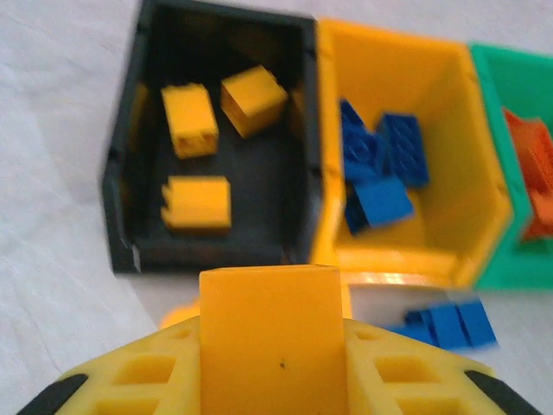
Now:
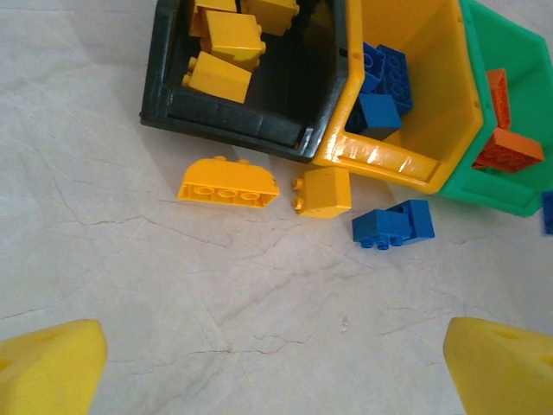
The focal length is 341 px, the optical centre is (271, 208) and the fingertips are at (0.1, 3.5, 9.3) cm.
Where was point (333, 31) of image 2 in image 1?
[305, 145]
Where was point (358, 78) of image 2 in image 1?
[336, 197]
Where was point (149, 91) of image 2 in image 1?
[113, 247]
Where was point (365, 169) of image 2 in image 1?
[370, 279]
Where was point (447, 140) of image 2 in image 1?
[470, 230]
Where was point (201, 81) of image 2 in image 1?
[178, 215]
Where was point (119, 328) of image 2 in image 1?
out of view
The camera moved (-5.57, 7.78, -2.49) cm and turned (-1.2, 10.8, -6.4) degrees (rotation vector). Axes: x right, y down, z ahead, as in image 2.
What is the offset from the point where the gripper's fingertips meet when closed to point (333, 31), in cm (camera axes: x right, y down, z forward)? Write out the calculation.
Same point in image 1: (305, 145)
Lens distortion: small
With the camera's turn undone = (305, 145) rotated by (1.2, -10.8, 6.4) degrees = (248, 138)
Parallax in y = 138 - 31 = 107 px
Pixels from centre = 138 - 208 = -70 px
Depth = (focal length * move down - pixels from centre * move ahead) / parallax = (341 * 7.78 - (-70) * (-2.49)) / 107 = (2652.98 - 174.3) / 107 = 2478.68 / 107 = 23.2 cm
Right of the camera ~ 4.3 cm
Down from the camera ~ -12.2 cm
Offset = (right, down, depth) - fingertips = (4.3, -12.2, 23.2) - (0.1, 3.5, 9.3) = (4.2, -15.7, 13.9) cm
Would closing now pinch that exact spot? no
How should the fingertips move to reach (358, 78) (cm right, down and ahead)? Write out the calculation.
Same point in image 1: (336, 197)
Lens distortion: small
With the camera's turn undone = (336, 197) rotated by (1.2, -10.8, 6.4) degrees = (272, 194)
Parallax in y = 194 - 78 = 116 px
Pixels from centre = 194 - 208 = -14 px
Depth = (focal length * move down - pixels from centre * move ahead) / parallax = (341 * 7.78 - (-14) * (-2.49)) / 116 = (2652.98 - 34.86) / 116 = 2618.12 / 116 = 22.6 cm
Right of the camera = (x - centre x) * depth / focal length = (358 - 271) * 22.6 / 341 = 5.8 cm
Down from the camera = (y - centre y) * depth / focal length = (78 - 208) * 22.6 / 341 = -8.6 cm
Offset = (right, down, depth) - fingertips = (5.8, -8.6, 22.6) - (0.1, 3.5, 9.3) = (5.7, -12.1, 13.3) cm
Would closing now pinch that exact spot? no
